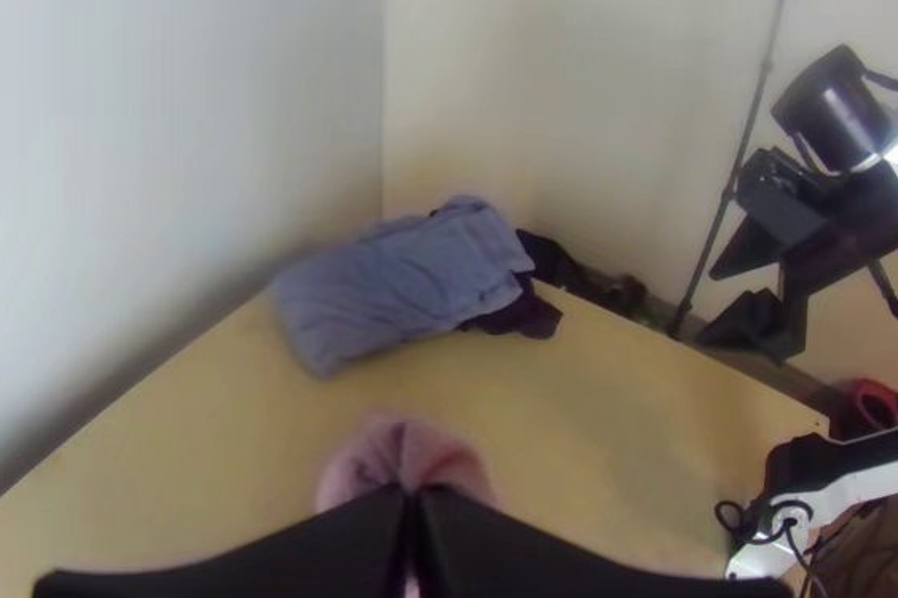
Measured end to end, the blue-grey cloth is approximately 30.6cm.
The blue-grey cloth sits 65.6cm from the camera.
